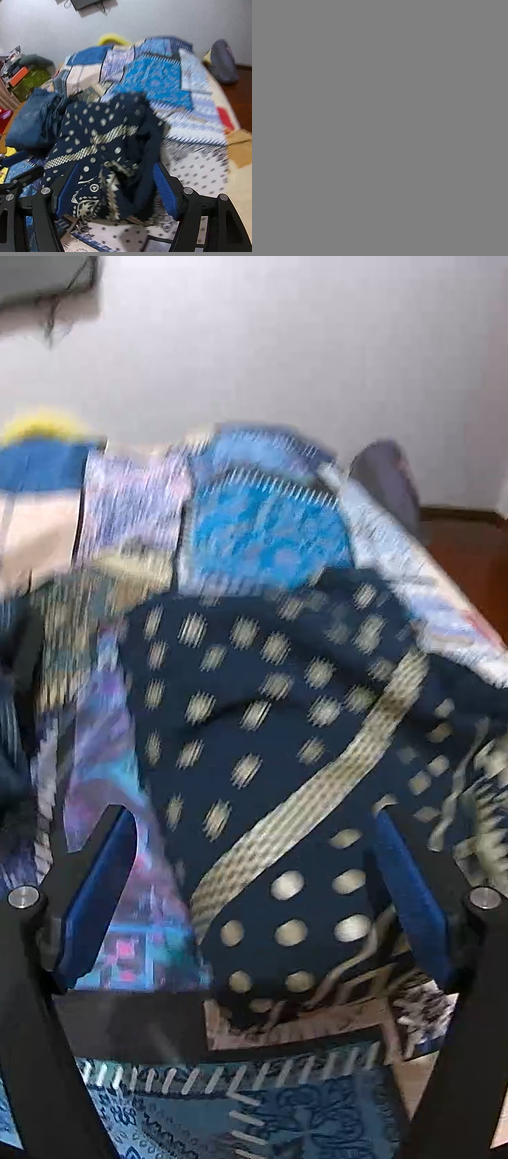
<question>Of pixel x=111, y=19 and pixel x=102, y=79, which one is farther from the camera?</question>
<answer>pixel x=111, y=19</answer>
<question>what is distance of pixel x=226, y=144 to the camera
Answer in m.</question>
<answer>roughly 0.227 m</answer>
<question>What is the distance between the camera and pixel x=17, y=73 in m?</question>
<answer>roughly 1.039 m</answer>
